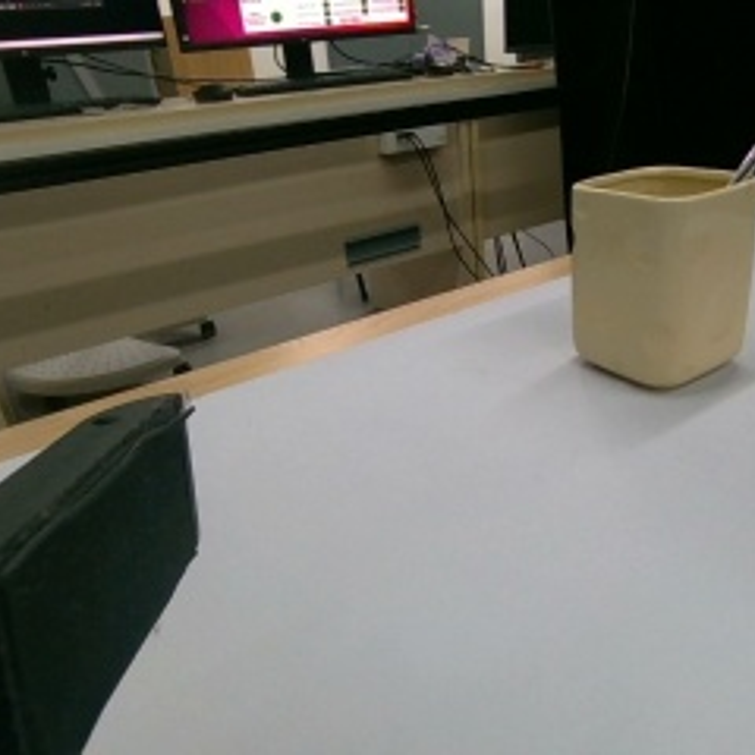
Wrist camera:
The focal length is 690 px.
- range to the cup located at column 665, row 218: 13.4 inches
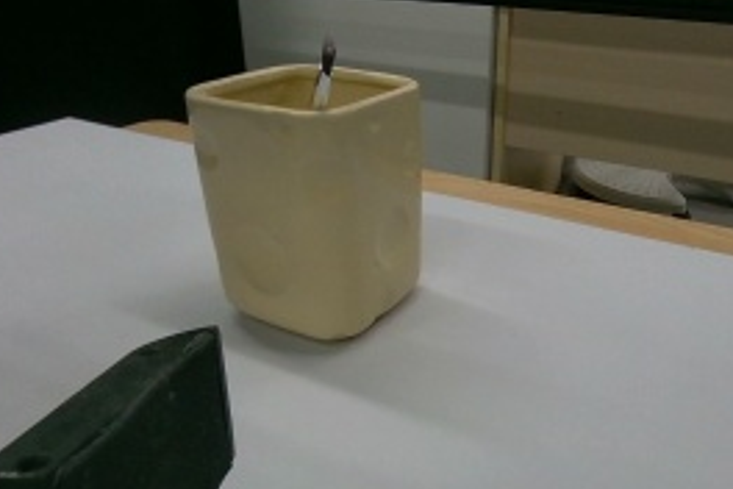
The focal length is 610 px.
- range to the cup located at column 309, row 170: 9.2 inches
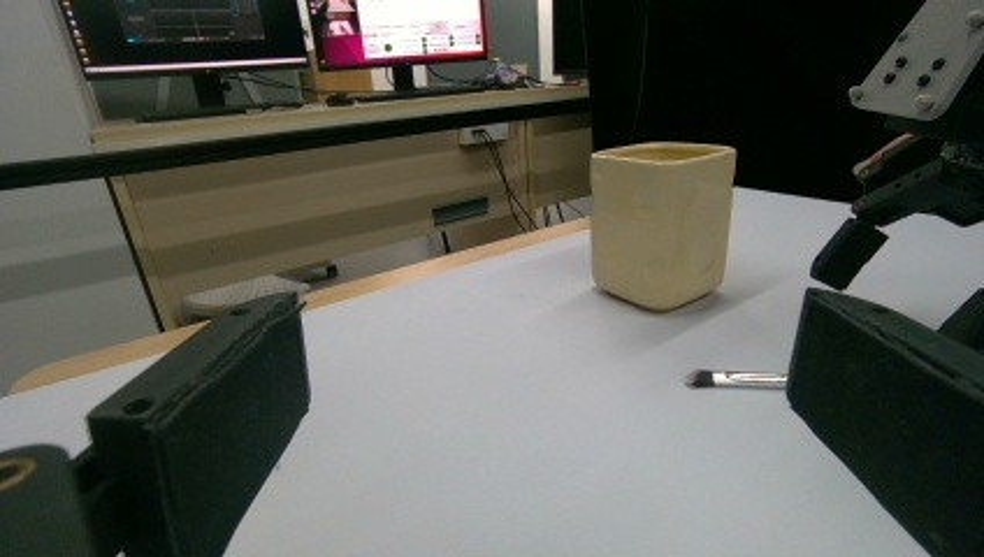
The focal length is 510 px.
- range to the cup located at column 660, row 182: 12.9 inches
